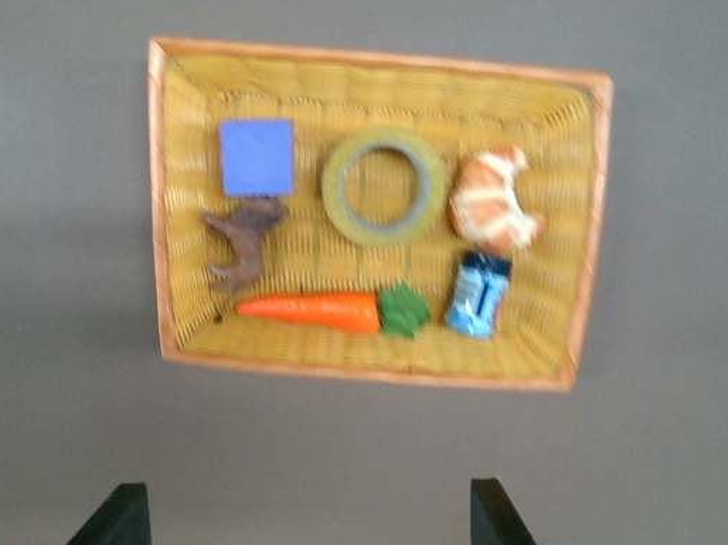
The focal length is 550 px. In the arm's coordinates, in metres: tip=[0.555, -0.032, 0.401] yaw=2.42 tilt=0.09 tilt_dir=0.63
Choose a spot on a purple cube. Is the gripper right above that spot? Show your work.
Purple cube: pixel (257, 146)
Going straight down, the gripper lands at: (340, 267)
Gap right in the picture ≈ -0.069 m
Gap up in the picture ≈ 0.116 m
Picture right, in the arm's axes = (cos(yaw), sin(yaw)) = (cos(2.42), sin(2.42)) = (-0.751, 0.661)
Picture up, in the arm's axes = (-sin(yaw), cos(yaw)) = (-0.661, -0.751)
Move = gap right × picture right + gap up × picture up = -0.069 × (-0.751, 0.661) + 0.116 × (-0.661, -0.751) = (-0.025, -0.133) m
Goal = tip + move = (0.555, -0.032) + (-0.025, -0.133) = (0.530, -0.165) m
Distance to move = √((-0.025)² + (-0.133)²) = 0.135 m
Lined up (within 0.02 m)? 0.135 ≥ 0.02, so no
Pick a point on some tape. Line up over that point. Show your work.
Tape: pixel (427, 208)
Going straight down, the gripper lands at: (340, 267)
Gap right in the picture ≈ 0.083 m
Gap up in the picture ≈ 0.058 m
Picture right, in the arm's axes = (cos(yaw), sin(yaw)) = (cos(2.42), sin(2.42)) = (-0.751, 0.661)
Picture up, in the arm's axes = (-sin(yaw), cos(yaw)) = (-0.661, -0.751)
Move = gap right × picture right + gap up × picture up = 0.083 × (-0.751, 0.661) + 0.058 × (-0.661, -0.751) = (-0.101, 0.011) m
Goal = tip + move = (0.555, -0.032) + (-0.101, 0.011) = (0.454, -0.021) m
Distance to move = √((-0.101)² + 0.011²) = 0.102 m
Lined up already (within 0.02 m)? 0.102 ≥ 0.02, so no
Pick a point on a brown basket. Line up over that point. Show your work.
Brown basket: pixel (472, 106)
Going straight down, the gripper lands at: (340, 267)
Gap right in the picture ≈ 0.123 m
Gap up in the picture ≈ 0.151 m
Picture right, in the arm's axes = (cos(yaw), sin(yaw)) = (cos(2.42), sin(2.42)) = (-0.751, 0.661)
Picture up, in the arm's axes = (-sin(yaw), cos(yaw)) = (-0.661, -0.751)
Move = gap right × picture right + gap up × picture up = 0.123 × (-0.751, 0.661) + 0.151 × (-0.661, -0.751) = (-0.192, -0.032) m
Goal = tip + move = (0.555, -0.032) + (-0.192, -0.032) = (0.363, -0.064) m
Distance to move = √((-0.192)² + (-0.032)²) = 0.195 m
Lined up already (within 0.02 m)? 0.195 ≥ 0.02, so no
